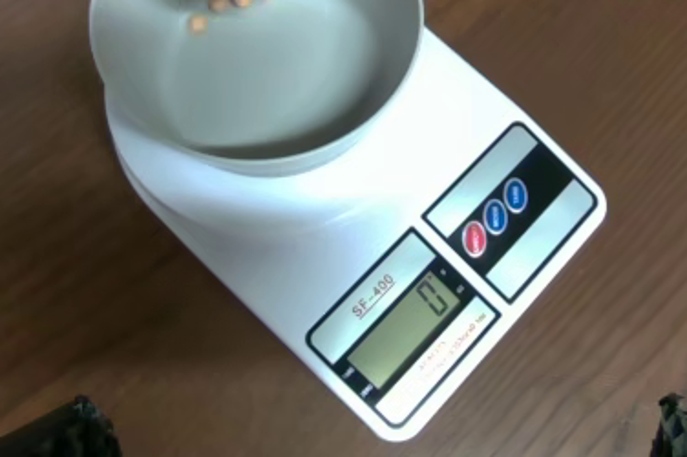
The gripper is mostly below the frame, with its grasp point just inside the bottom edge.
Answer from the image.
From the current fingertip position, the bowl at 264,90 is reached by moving 53 mm left, 16 mm up and 182 mm forward.
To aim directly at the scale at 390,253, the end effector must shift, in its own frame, down.
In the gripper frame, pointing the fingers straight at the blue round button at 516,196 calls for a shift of 58 mm right and 32 mm down.
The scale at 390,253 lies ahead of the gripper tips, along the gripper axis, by 157 mm.
